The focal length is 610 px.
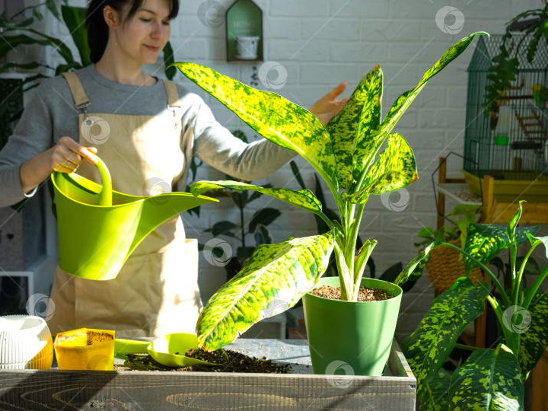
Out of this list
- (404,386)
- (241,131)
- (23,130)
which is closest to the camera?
(404,386)

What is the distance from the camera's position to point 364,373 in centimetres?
91

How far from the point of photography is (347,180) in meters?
0.93

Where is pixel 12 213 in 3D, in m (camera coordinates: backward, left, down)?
(-2.30, 1.00, 0.03)

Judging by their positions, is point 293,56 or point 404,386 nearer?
point 404,386

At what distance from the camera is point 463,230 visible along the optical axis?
2018mm

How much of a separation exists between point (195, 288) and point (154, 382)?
2.62 feet

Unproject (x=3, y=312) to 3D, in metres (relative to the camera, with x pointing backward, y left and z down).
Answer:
(-2.55, 1.14, 0.45)

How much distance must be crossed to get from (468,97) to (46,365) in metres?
2.18

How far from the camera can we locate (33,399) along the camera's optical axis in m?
0.87

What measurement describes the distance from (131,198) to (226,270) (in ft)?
5.45

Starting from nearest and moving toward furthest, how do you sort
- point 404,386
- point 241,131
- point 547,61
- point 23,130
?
point 404,386 < point 23,130 < point 547,61 < point 241,131

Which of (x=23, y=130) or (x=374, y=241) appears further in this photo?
(x=23, y=130)

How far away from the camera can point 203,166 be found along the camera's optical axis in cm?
271

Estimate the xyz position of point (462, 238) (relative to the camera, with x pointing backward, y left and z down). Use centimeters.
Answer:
(-203, -62, 11)

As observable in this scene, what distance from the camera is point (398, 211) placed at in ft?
9.20

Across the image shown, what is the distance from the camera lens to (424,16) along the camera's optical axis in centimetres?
267

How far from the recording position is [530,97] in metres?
2.06

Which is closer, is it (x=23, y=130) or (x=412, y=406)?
(x=412, y=406)

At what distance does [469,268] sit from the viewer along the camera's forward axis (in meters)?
1.33

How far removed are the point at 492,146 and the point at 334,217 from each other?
0.70 metres

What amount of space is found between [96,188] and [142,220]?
0.16 meters

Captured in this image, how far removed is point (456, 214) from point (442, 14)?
3.29ft
